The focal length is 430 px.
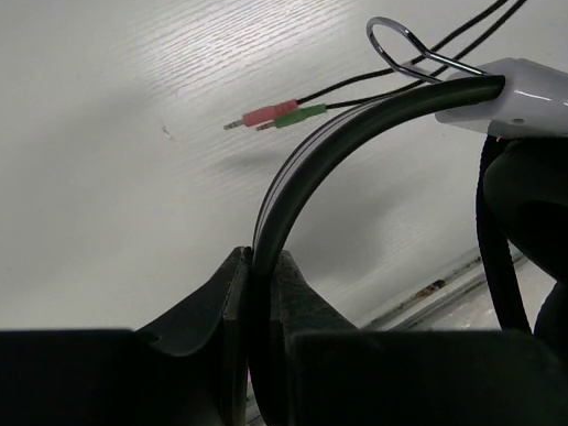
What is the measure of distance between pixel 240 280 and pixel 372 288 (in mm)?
239

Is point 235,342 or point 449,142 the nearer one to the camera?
point 235,342

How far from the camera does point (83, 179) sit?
28.8cm

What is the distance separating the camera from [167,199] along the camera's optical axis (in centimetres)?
30.0

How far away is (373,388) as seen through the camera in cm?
3.1

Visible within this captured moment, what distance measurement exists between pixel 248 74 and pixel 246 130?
41mm

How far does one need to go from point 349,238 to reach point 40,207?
21.8 cm

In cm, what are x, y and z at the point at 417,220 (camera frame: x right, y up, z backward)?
(10.5, -0.6, -33.9)

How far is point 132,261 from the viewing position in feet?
0.972

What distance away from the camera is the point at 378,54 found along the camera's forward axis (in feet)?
1.079

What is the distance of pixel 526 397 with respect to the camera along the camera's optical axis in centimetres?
3.1

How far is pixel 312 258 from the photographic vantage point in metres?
0.322

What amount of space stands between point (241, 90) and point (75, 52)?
114mm

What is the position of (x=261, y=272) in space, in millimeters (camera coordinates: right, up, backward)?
(-6, -16, -115)

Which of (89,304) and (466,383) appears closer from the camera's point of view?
(466,383)

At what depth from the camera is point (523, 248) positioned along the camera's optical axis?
0.506ft

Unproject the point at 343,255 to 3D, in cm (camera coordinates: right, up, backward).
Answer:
(4.5, -3.2, -32.7)

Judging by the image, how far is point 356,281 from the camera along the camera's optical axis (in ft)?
1.082

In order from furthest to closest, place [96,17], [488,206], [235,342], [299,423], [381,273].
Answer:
[381,273] > [96,17] > [488,206] > [235,342] > [299,423]

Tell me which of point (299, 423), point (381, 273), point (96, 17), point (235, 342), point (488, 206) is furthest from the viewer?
point (381, 273)

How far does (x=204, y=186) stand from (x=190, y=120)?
4.7cm

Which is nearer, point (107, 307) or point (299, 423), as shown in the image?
point (299, 423)

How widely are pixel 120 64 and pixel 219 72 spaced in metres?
0.068
